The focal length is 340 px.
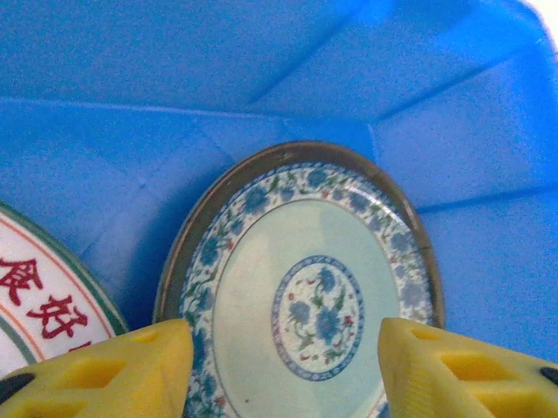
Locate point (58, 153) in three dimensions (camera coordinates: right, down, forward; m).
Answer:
(-0.074, -0.018, 0.114)

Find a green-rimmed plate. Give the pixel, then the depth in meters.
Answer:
(39,305), 0.095 meters

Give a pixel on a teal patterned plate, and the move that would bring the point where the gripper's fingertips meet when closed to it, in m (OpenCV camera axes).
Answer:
(314, 297), offset (0.014, 0.005, 0.060)

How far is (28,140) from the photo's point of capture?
10.9cm

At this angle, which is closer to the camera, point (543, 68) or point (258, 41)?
point (258, 41)

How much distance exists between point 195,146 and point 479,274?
0.489 ft

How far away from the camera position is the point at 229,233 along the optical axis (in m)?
0.130

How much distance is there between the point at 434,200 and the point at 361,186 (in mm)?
44

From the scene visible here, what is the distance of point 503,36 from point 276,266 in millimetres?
128

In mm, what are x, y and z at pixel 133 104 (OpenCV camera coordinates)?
(-54, -39, 126)

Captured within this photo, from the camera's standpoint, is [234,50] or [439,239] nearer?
[234,50]

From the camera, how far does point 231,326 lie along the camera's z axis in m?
0.125

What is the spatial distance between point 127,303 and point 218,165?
64mm

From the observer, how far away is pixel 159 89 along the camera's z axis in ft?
0.394

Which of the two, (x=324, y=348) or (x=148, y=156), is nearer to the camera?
(x=148, y=156)

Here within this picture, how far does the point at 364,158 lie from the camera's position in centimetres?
17.1

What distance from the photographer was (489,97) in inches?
6.19

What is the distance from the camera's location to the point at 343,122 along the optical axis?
0.194m

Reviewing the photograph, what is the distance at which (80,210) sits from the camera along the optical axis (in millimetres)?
115
